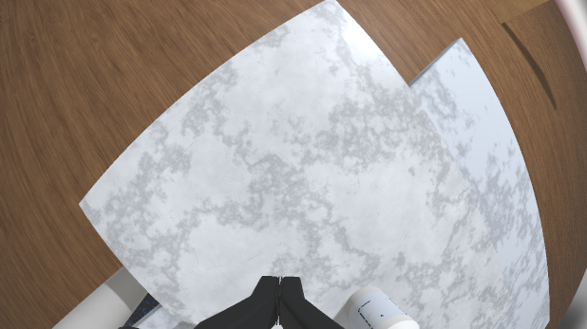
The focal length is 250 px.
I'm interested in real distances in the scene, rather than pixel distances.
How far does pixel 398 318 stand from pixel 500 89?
5.080ft

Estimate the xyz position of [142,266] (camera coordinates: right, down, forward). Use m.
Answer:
(-0.171, 0.116, 0.226)

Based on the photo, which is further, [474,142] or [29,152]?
[29,152]

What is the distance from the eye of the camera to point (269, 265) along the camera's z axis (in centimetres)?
24.9

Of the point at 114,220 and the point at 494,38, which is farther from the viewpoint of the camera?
the point at 494,38

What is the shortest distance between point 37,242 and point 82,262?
31.4 centimetres

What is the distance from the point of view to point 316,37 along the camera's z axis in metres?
0.26

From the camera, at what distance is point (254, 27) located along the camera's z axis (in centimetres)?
83.4

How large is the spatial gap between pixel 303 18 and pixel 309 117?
0.12 metres

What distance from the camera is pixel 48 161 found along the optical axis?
0.69 metres

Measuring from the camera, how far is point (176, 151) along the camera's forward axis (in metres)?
0.23

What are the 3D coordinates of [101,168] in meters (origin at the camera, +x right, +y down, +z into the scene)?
(-0.732, 0.015, 0.741)

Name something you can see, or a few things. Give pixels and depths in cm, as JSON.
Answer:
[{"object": "bottle", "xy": [377, 314], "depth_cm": 21.1}]

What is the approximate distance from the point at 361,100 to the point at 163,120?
21.7cm

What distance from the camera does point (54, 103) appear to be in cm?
68.9

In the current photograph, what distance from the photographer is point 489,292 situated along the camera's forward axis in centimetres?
31.5

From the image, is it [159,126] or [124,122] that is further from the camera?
[124,122]

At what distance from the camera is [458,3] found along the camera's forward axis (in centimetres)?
101.9
